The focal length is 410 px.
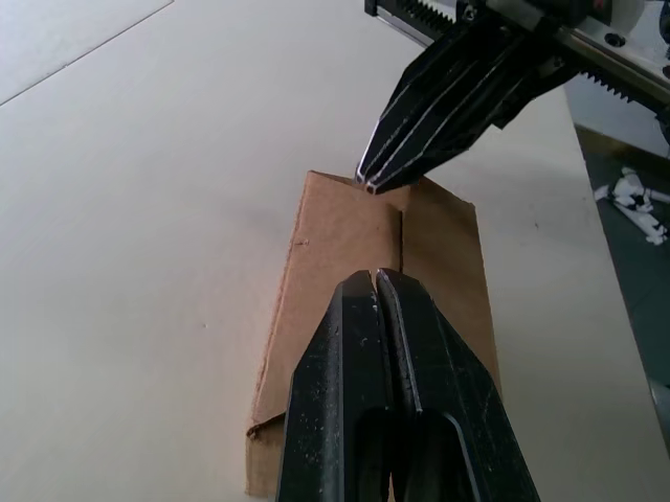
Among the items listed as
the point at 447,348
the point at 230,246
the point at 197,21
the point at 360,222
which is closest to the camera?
the point at 447,348

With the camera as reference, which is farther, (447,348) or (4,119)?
(4,119)

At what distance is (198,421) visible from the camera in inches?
5.80

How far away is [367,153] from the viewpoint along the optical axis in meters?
0.126

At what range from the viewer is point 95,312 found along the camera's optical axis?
6.44 inches

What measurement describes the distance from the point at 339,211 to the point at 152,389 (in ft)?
0.315

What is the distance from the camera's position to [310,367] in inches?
2.52

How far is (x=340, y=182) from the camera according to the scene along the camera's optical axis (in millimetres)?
140

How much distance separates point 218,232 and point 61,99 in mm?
130

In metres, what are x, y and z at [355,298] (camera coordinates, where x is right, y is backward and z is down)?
(0.004, -0.076, 0.009)

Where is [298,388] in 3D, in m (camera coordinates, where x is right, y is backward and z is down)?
(-0.005, -0.061, 0.021)

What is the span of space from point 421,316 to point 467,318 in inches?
2.07

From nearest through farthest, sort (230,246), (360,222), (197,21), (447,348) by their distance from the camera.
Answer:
(447,348) < (360,222) < (230,246) < (197,21)

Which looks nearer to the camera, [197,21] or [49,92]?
[49,92]

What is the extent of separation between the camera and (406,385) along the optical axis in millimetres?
60

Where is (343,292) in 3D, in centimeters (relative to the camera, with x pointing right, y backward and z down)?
(0.2, -7.9, 0.8)

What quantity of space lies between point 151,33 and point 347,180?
9.68 inches

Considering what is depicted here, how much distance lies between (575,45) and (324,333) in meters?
0.116

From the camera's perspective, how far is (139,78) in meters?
0.261

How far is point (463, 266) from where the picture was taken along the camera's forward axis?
126 mm

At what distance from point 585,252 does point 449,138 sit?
0.606ft

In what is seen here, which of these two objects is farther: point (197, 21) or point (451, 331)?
point (197, 21)

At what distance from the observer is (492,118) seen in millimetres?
135
